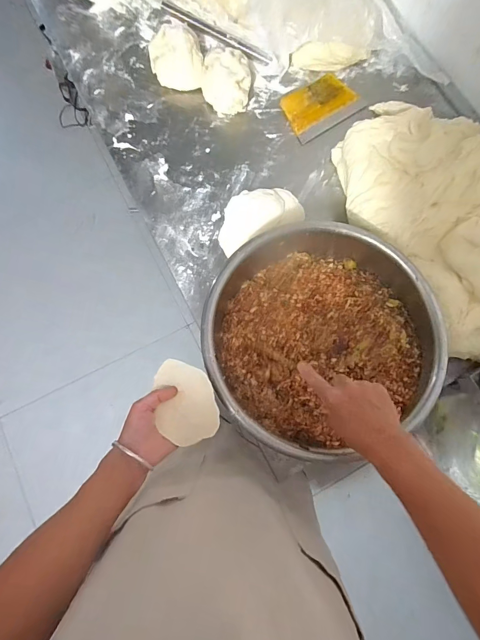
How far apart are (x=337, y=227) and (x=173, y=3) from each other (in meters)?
0.813

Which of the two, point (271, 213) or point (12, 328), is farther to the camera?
point (12, 328)

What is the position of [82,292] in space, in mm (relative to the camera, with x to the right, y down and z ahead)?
(-683, -118, 1518)

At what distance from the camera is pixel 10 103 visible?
1.691 m

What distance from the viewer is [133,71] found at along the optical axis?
33.75 inches

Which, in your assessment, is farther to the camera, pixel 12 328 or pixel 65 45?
pixel 12 328

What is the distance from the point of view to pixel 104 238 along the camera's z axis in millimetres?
1519

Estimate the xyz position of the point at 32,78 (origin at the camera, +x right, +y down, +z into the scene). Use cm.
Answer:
(-102.0, -118.4, 172.1)

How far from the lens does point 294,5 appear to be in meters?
0.783

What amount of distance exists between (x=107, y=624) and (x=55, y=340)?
4.707 feet

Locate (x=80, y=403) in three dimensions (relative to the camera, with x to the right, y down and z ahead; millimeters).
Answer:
(-664, 349, 1462)

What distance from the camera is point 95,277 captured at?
1519 millimetres

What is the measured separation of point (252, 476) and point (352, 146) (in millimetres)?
662

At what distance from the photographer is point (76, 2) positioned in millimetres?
907

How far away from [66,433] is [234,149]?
1276 millimetres

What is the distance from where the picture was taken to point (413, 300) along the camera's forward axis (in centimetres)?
63.8

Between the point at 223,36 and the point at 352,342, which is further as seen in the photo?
the point at 223,36

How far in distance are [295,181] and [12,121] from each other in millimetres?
1670

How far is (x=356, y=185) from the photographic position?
2.316 feet

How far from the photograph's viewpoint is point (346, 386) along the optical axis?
46.1 centimetres

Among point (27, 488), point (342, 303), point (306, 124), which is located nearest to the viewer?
point (342, 303)

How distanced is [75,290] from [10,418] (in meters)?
0.570

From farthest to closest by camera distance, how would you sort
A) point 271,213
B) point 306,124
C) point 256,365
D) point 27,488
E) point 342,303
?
point 27,488, point 306,124, point 271,213, point 342,303, point 256,365
